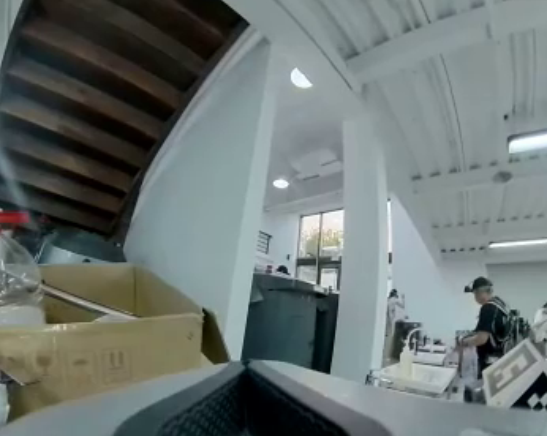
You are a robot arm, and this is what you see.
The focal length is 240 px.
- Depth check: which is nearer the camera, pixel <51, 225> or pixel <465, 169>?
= pixel <51, 225>
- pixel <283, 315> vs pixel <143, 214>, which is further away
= pixel <143, 214>
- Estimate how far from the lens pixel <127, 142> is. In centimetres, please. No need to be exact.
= 166
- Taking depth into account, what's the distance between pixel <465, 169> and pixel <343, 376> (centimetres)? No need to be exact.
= 280
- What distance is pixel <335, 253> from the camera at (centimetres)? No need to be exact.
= 593
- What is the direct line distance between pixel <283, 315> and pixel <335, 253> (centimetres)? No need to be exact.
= 511
